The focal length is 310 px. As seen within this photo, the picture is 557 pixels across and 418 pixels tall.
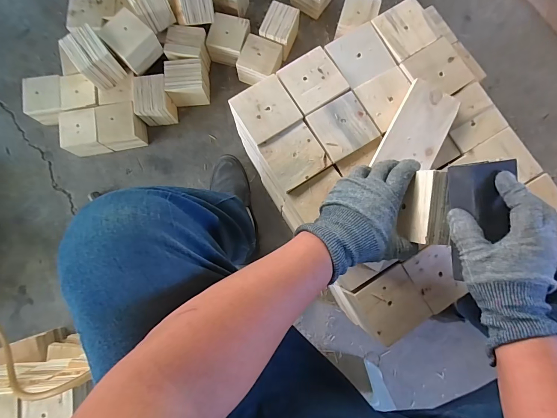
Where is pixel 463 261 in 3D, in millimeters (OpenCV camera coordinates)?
(205, 58, 338)

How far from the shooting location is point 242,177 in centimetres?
75.6

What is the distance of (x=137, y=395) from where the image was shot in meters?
0.202

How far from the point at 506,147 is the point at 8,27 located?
136.6 cm

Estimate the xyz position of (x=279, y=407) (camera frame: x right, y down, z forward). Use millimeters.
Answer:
(1, 206, 317)

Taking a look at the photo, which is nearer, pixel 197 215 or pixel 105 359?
pixel 105 359

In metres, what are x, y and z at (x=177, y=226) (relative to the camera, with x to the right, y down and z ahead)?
(-0.101, 0.017, 0.305)

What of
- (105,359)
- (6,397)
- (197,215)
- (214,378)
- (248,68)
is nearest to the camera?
(214,378)

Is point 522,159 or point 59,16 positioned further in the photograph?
point 59,16

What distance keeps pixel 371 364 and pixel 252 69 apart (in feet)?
2.538

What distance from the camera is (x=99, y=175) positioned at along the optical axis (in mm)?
844

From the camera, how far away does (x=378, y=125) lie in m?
0.507

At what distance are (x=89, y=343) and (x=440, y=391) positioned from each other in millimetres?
787

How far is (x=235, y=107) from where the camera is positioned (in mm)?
508

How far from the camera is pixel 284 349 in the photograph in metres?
0.350

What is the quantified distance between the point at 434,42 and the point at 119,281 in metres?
0.592

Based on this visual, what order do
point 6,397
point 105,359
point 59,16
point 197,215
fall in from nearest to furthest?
point 105,359, point 197,215, point 6,397, point 59,16

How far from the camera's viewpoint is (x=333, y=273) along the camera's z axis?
0.336 m

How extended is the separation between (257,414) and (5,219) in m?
0.949

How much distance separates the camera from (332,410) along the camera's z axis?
0.334 m

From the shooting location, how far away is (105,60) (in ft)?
2.330

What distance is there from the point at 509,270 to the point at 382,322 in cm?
20.4

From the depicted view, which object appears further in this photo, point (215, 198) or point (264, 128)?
point (215, 198)
